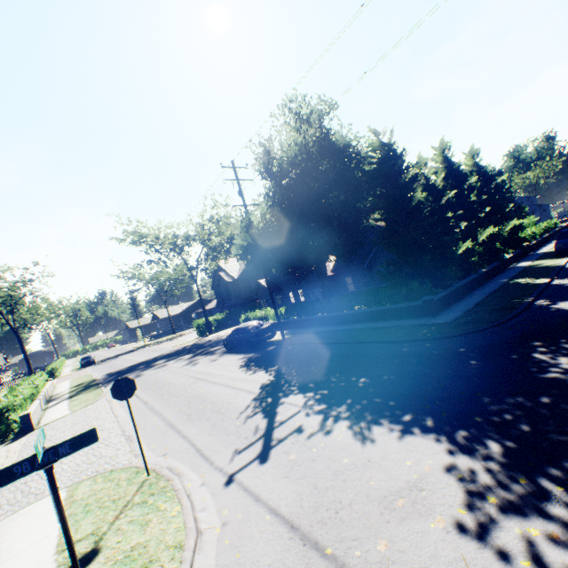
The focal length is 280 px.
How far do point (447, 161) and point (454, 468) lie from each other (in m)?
22.8

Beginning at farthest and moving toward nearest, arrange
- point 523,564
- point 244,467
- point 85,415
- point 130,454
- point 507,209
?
1. point 507,209
2. point 85,415
3. point 130,454
4. point 244,467
5. point 523,564

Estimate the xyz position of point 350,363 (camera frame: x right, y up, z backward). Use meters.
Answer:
(2.45, -2.94, -10.51)

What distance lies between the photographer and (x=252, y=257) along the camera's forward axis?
68.6 feet

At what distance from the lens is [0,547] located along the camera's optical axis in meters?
5.49

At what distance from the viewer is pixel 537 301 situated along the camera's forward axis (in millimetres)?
11445

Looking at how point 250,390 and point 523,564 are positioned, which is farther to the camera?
point 250,390

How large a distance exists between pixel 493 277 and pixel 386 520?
20.1 m

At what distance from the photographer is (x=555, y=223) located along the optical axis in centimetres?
3784

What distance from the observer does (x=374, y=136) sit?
1662cm

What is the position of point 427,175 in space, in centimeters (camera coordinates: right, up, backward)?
(972, 737, -1925)

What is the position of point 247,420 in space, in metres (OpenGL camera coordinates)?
(-1.06, -3.93, -8.19)

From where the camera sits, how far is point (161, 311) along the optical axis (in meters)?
72.8

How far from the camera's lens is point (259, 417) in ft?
26.7

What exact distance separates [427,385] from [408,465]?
2938mm

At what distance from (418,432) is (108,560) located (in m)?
5.55

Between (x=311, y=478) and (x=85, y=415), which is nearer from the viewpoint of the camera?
(x=311, y=478)

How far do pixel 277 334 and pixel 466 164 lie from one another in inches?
918

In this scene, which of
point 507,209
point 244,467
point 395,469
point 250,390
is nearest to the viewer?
point 395,469

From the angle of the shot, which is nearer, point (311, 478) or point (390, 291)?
point (311, 478)

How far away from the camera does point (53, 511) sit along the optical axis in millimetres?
6184

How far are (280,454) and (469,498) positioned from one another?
346 centimetres

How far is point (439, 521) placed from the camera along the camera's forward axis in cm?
356
